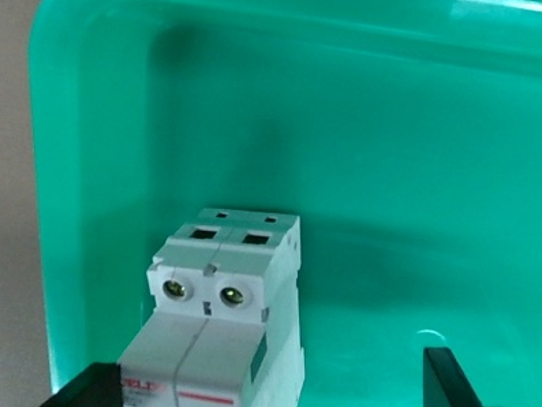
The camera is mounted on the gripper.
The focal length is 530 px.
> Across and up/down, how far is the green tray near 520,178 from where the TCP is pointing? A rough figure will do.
right: 0.08 m, up: 0.05 m
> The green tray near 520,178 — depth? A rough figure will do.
approx. 0.17 m
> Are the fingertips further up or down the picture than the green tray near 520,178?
down
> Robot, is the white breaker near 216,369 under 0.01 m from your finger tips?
no
